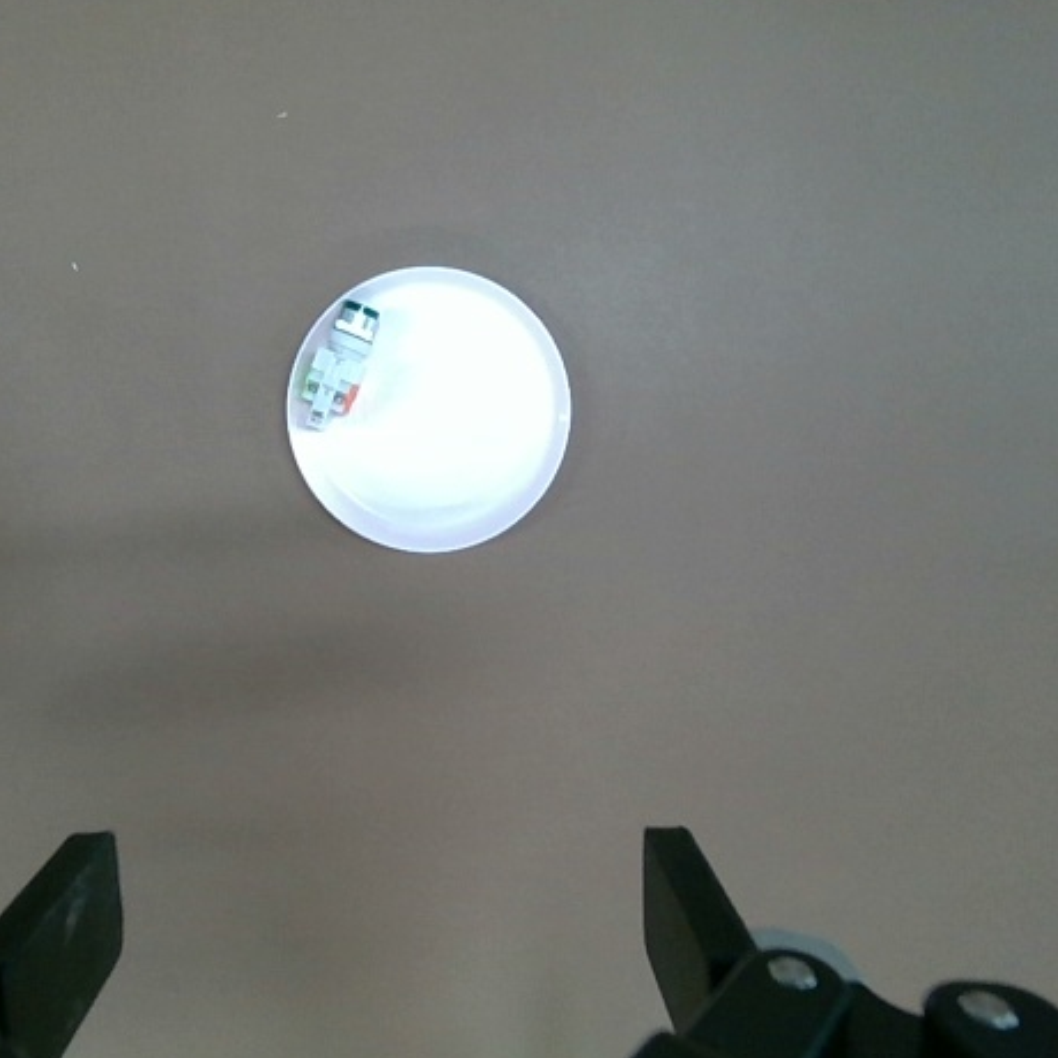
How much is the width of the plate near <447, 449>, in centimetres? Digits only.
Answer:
18.5
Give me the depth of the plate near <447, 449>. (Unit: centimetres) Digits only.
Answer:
59.6
